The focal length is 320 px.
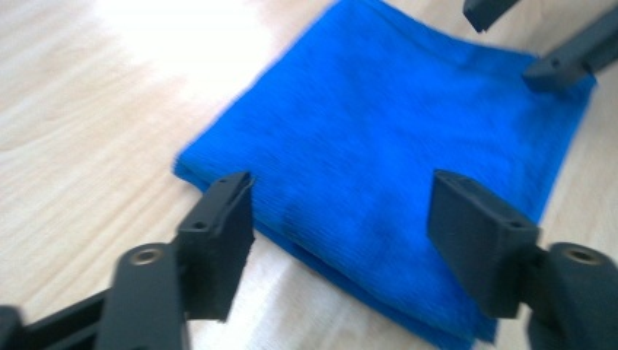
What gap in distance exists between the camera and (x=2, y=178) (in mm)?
183

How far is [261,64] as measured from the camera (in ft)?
0.69

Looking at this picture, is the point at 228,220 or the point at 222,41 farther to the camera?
the point at 222,41

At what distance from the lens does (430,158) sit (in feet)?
0.48

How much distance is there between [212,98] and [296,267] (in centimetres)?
12.2

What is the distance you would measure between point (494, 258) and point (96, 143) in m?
0.21

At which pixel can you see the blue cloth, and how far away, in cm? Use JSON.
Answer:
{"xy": [394, 131], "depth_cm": 15.5}

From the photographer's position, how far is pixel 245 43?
0.743 feet

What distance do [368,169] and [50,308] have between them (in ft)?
0.51

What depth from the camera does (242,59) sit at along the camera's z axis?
217 millimetres

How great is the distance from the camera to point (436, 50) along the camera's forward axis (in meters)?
0.18

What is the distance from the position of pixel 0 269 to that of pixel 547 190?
258 mm

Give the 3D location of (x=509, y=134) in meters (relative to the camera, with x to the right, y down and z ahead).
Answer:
(0.096, -0.019, 0.152)

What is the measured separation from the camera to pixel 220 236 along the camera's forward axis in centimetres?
7.0

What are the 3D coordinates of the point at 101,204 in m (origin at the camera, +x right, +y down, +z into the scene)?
(-0.110, 0.016, 0.166)

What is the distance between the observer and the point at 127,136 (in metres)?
0.19

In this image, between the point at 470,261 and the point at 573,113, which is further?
the point at 573,113

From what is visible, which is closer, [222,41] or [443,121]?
[443,121]
